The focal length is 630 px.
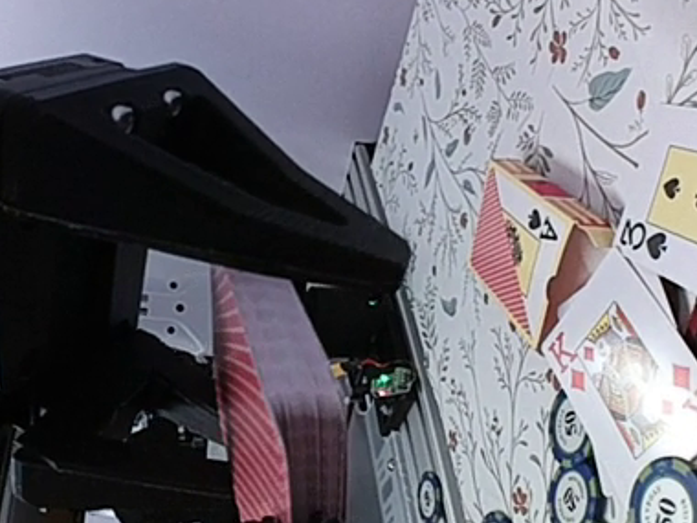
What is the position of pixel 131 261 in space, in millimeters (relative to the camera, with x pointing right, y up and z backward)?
(-62, 0, -173)

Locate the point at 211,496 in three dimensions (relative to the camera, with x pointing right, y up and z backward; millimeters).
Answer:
(-32, -57, -141)

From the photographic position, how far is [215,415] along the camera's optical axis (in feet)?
0.558

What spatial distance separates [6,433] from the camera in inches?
5.91

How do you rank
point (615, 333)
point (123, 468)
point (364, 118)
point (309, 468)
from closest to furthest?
point (309, 468) < point (123, 468) < point (615, 333) < point (364, 118)

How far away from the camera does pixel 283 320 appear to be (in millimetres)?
102

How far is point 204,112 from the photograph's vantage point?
0.465 ft

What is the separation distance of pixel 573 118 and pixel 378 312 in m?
0.280

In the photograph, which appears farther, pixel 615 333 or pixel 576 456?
pixel 576 456

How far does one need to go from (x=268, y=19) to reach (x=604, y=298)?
44.6cm

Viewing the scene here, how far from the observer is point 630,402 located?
0.744ft

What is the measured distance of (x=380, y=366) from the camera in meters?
0.500

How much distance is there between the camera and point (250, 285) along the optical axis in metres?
0.112

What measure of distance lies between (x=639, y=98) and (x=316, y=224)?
0.623 ft

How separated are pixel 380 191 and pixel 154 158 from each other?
48.8 cm

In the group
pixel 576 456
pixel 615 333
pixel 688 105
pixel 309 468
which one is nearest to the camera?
pixel 309 468

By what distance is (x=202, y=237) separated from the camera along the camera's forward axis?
4.33 inches

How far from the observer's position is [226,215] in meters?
0.109

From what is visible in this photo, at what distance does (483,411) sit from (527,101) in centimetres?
18.2

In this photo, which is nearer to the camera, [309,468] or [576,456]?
[309,468]

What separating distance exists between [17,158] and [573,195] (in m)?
0.255

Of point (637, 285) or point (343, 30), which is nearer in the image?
point (637, 285)

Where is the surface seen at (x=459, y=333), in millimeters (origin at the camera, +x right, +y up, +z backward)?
(73, -47, -406)
